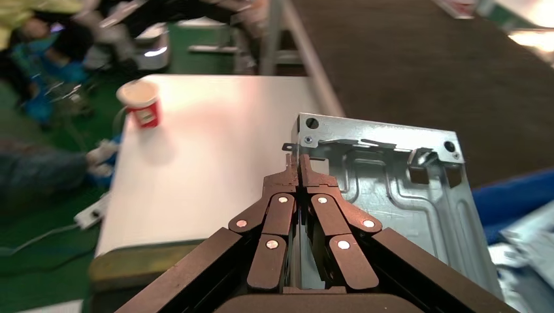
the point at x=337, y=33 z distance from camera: 662 mm.
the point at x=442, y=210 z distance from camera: 162 mm.
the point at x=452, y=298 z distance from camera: 70 mm.
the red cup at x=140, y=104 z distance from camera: 661 mm.
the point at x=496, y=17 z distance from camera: 780 mm.
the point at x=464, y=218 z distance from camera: 159 mm.
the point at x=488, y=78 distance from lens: 574 mm.
